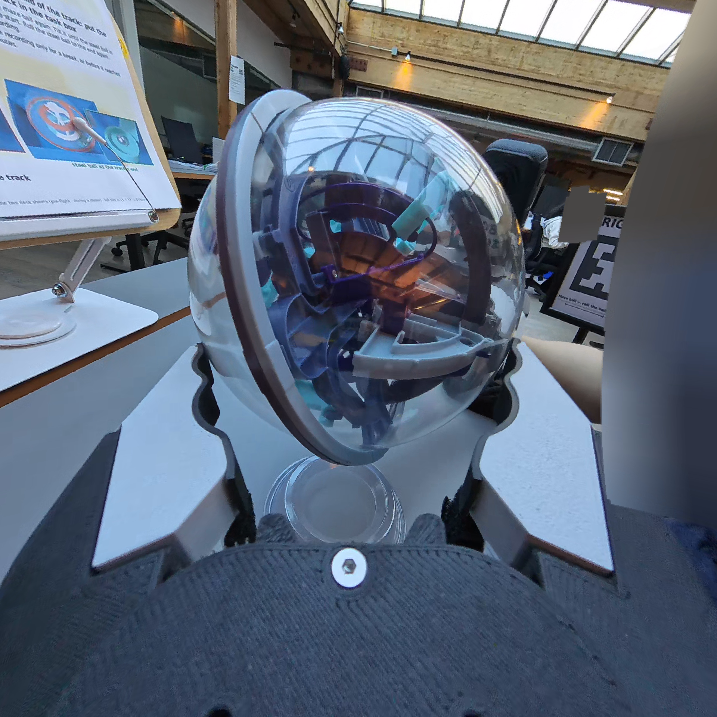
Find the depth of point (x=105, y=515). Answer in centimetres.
Depth: 6.2 cm.

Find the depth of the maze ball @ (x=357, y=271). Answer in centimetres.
Depth: 9.9 cm.

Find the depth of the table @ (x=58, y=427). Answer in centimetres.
Depth: 25.3 cm.

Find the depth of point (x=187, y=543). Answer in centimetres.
Depth: 6.0 cm.

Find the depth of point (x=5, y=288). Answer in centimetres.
Depth: 176.4 cm.

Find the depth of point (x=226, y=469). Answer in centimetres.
Depth: 7.1 cm.

